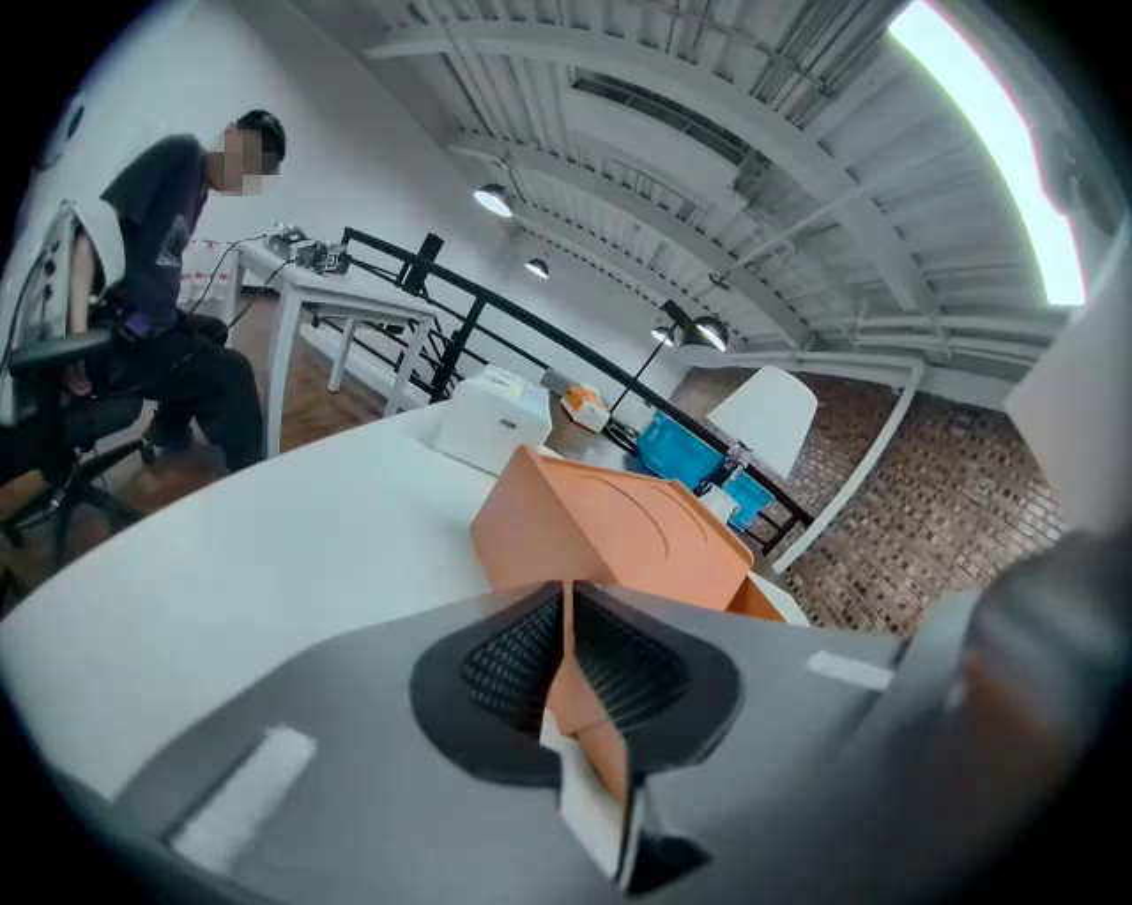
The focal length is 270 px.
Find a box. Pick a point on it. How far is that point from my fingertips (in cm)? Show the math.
Where the fingertips would meet: at (585, 574), depth: about 11.0 cm
Box: at (497, 412), depth: about 23.2 cm
Forward = object depth - fingertip depth = 23.2 - 11.0 = 12.2 cm
Right of the fingertips: about -6.9 cm
Down from the fingertips: about -8.8 cm
Distance = sqrt(forward^2 + right^2 + down^2) = sqrt(12.2^2 + (-6.9)^2 + (-8.8)^2) = 16.5 cm
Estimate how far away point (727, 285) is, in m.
2.14
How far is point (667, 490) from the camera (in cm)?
29.1
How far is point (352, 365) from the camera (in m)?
1.68
